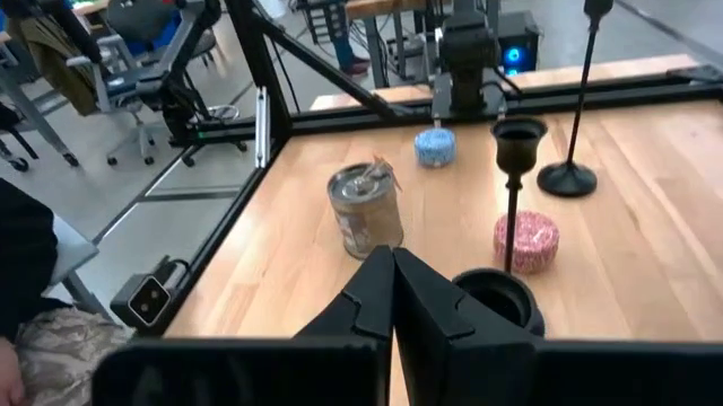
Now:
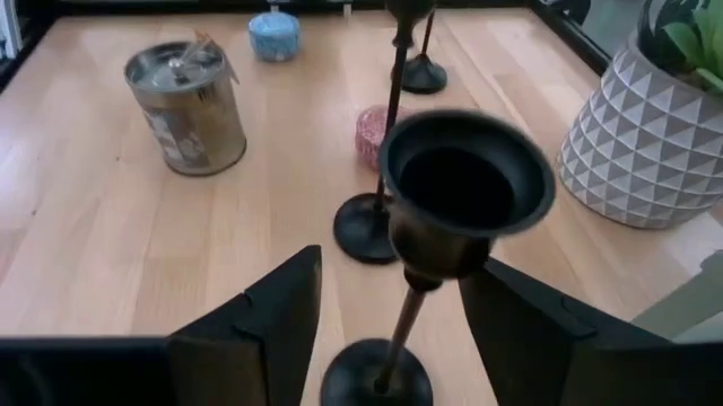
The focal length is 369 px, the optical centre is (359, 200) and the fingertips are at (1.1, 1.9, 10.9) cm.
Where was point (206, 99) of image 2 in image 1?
[376, 205]
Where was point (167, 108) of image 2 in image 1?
[350, 212]
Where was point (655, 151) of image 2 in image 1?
out of view
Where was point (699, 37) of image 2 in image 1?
out of view
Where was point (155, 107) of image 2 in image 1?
[342, 211]
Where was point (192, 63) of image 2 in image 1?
[369, 178]
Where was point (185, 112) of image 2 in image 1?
[362, 215]
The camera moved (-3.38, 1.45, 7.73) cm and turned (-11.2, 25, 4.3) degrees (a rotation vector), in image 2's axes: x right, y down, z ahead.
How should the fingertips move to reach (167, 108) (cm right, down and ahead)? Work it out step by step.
Match in image 1: (350, 212)
Lens distortion: small
Corrected for the turn = (350, 212) rotated by (11.2, -25, -4.3) degrees = (172, 143)
Shift in y = 143 − 108 = 35 px
Pixels from centre = 143 − 200 = -57 px
Depth = (focal length × move down − pixels from centre × move ahead) ÷ shift = (369 × 1.45 − (-57) × 7.73) ÷ 35 = (535.05 − (-440.61)) ÷ 35 = 975.66 ÷ 35 = 27.9 cm
Right of the camera = (x − centre x) × depth ÷ focal length = (167 − 359) × 27.9 ÷ 369 = -14.5 cm
Down from the camera = (y − centre y) × depth ÷ focal length = (108 − 200) × 27.9 ÷ 369 = -7.0 cm
From the fingertips = (right, down, depth) − fingertips = (-14.5, -7.0, 27.9) − (1.1, 1.9, 10.9) = (-15.6, -8.9, 17.0) cm
Would the fingertips close on that exact spot? no
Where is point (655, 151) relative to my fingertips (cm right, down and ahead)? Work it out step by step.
Match in image 1: out of view, so can't triangulate
Estimated depth ≈ 26.9 cm
Right of the camera ≈ 21.9 cm
Down from the camera ≈ -3.6 cm
From the fingertips = (right, down, depth) − fingertips = (21.9, -3.6, 26.9) − (1.1, 1.9, 10.9) = (20.8, -5.5, 16.0) cm
Would the fingertips close on that exact spot? no
